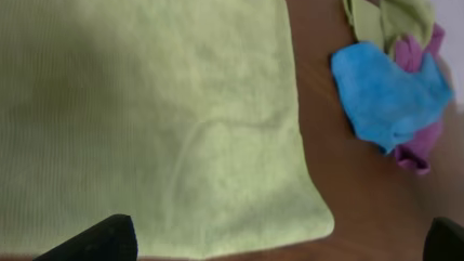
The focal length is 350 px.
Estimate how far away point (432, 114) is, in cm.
55.3
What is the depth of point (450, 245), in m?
0.082
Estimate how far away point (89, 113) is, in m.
0.214
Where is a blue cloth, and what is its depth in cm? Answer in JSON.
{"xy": [396, 100], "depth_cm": 51.5}
